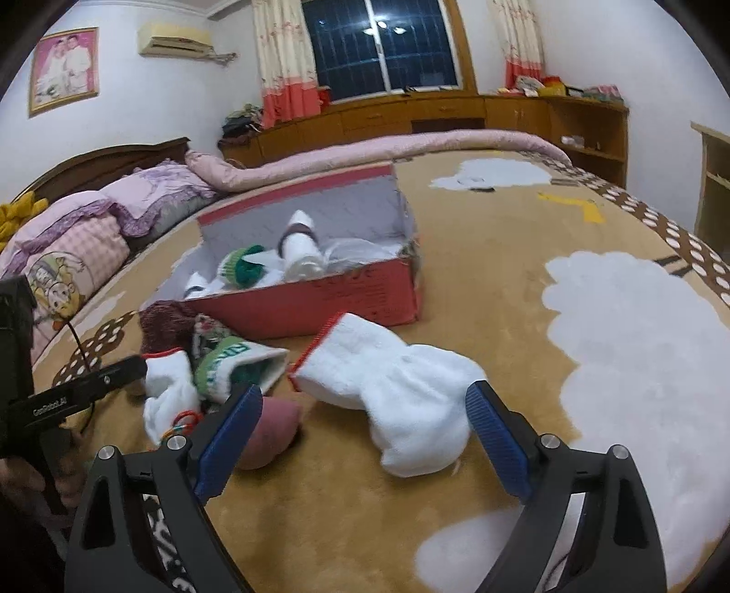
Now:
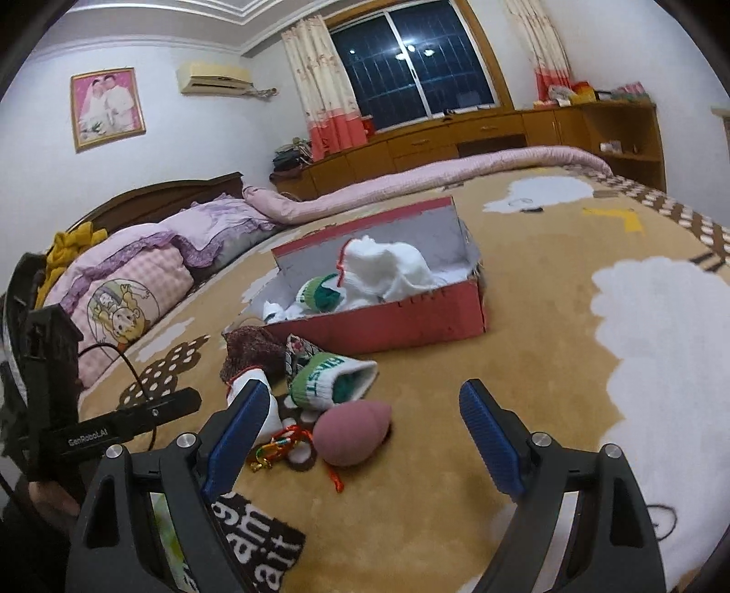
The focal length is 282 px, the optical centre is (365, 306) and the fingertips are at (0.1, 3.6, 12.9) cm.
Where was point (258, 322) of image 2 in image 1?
[175, 299]
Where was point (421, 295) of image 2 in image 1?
[341, 274]
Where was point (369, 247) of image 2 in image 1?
[298, 218]
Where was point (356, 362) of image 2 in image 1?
[263, 349]
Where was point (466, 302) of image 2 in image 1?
[395, 283]
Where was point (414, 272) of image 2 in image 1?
[342, 247]
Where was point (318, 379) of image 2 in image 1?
[217, 369]
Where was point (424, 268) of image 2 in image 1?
[355, 242]
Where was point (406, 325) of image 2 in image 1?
[325, 307]
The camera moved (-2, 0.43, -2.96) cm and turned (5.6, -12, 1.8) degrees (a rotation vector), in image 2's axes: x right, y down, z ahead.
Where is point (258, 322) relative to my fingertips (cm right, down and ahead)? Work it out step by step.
Same point in image 1: (175, 299)
Lens distortion: too large to triangulate
Depth ≈ 31.3 cm
Right of the camera ≈ -12.5 cm
Down from the camera ≈ 1.9 cm
Offset = (right, down, depth) - fingertips = (-12.5, 1.9, 31.3) - (0.1, 3.6, 12.9) = (-12.6, -1.7, 18.4) cm
Between the fingers? no
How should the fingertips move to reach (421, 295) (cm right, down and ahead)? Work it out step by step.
Same point in image 1: (341, 274)
Lens distortion: too large to triangulate
Depth ≈ 20.8 cm
Right of the camera ≈ 4.3 cm
Down from the camera ≈ -0.8 cm
Offset = (right, down, depth) - fingertips = (4.3, -0.8, 20.8) - (0.1, 3.6, 12.9) = (4.2, -4.4, 7.9) cm
Between the fingers? no
